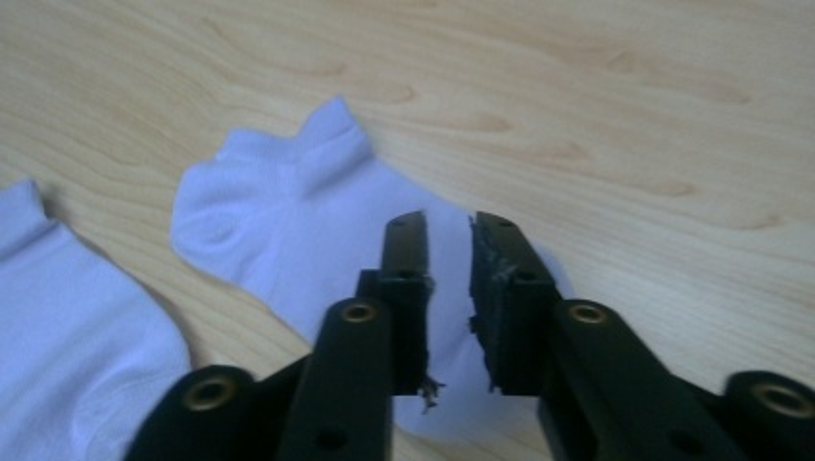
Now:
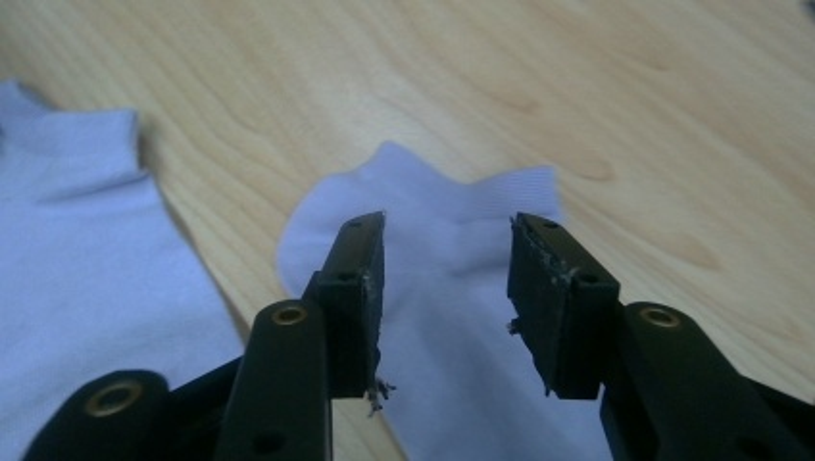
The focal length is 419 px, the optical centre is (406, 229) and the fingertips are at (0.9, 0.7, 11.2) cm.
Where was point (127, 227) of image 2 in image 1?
[53, 263]
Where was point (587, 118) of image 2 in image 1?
[385, 60]
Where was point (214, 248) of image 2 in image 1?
[126, 256]
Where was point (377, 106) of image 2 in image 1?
[225, 112]
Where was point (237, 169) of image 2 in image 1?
[131, 196]
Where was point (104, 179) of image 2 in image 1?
[22, 235]
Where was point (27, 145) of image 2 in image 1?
out of view
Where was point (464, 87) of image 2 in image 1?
[286, 74]
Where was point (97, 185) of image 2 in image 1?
[18, 242]
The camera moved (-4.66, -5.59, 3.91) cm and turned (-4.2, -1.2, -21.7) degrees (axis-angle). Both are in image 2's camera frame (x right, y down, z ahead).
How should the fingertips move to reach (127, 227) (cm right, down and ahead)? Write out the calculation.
In image 1: (53, 263)
Lens distortion: small
Corrected for the turn = (53, 263) rotated by (4.2, 1.2, 21.7) degrees = (83, 103)
Shift in y = 103 - 227 = -124 px
Pixels from centre = 103 - 229 = -126 px
Depth = (focal length * move down - pixels from centre * move ahead) / shift = (419 * (-5.59) - (-126) * 3.91) / (-124) = (-2342.21 - (-492.66)) / (-124) = -1849.55 / (-124) = 14.9 cm
Right of the camera = (x - centre x) * depth / focal length = (127 - 406) * 14.9 / 419 = -9.9 cm
Down from the camera = (y - centre y) * depth / focal length = (227 - 229) * 14.9 / 419 = -0.1 cm
From the fingertips = (right, down, depth) - fingertips = (-9.9, -0.1, 14.9) - (0.9, 0.7, 11.2) = (-10.8, -0.8, 3.7) cm
If I closed now, would that point be between the fingertips? no
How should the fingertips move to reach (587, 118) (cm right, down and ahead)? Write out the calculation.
In image 1: (385, 60)
Lens distortion: small
Corrected for the turn = (385, 60) rotated by (4.2, 1.2, 21.7) degrees = (465, 30)
Shift in x = 465 - 587 = -122 px
Pixels from centre = 465 - 406 = 59 px
Depth = (focal length * move right - pixels from centre * move ahead) / shift = (419 * (-4.66) - 59 * 3.91) / (-122) = (-1952.54 - 230.69) / (-122) = -2183.23 / (-122) = 17.9 cm
Right of the camera = (x - centre x) * depth / focal length = (587 - 406) * 17.9 / 419 = 7.7 cm
Down from the camera = (y - centre y) * depth / focal length = (118 - 229) * 17.9 / 419 = -4.7 cm
From the fingertips = (right, down, depth) - fingertips = (7.7, -4.7, 17.9) - (0.9, 0.7, 11.2) = (6.8, -5.4, 6.7) cm
If I closed now, would that point be between the fingertips? no
